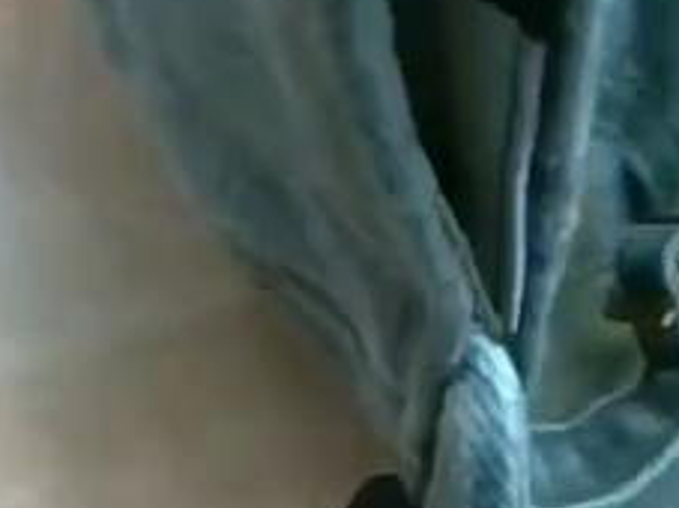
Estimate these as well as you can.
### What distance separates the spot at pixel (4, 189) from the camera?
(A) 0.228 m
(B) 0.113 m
(B)

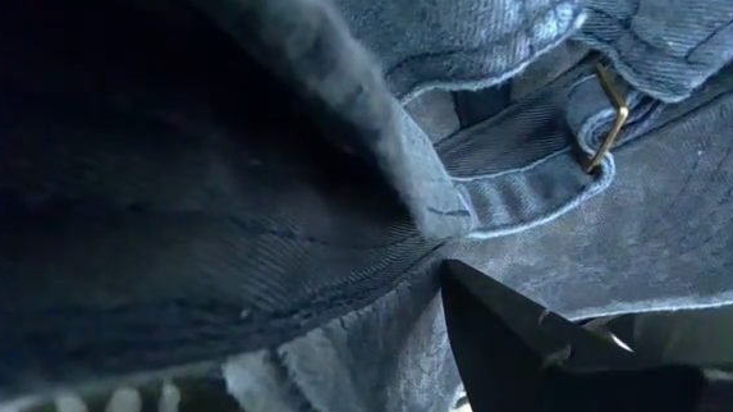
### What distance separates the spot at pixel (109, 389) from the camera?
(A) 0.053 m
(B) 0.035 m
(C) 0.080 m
(B)

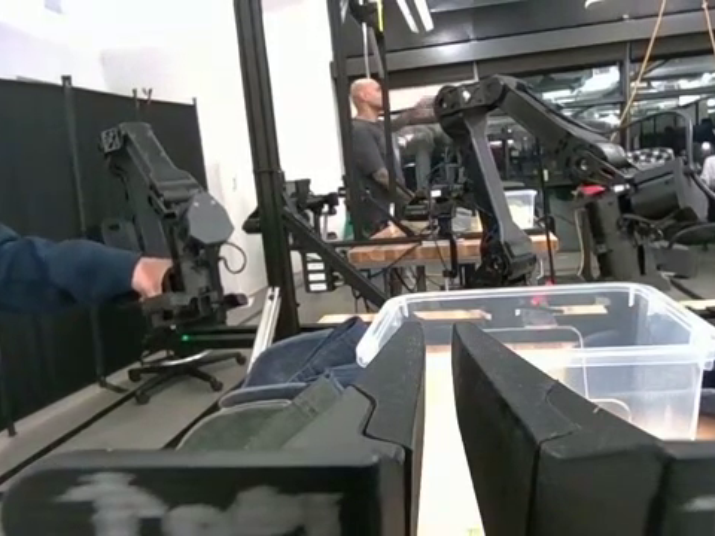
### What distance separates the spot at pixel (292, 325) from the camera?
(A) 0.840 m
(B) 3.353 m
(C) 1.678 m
(A)

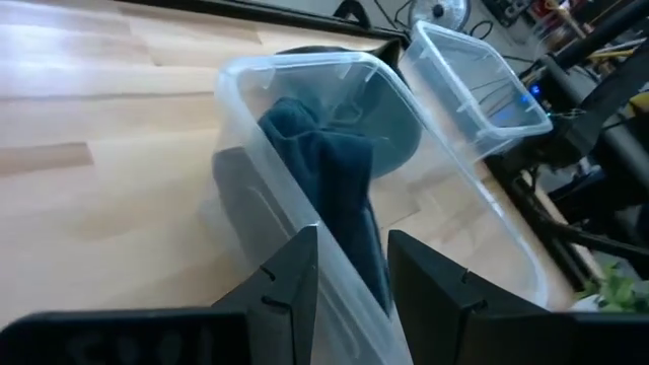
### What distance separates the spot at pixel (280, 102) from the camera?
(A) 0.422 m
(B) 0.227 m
(B)

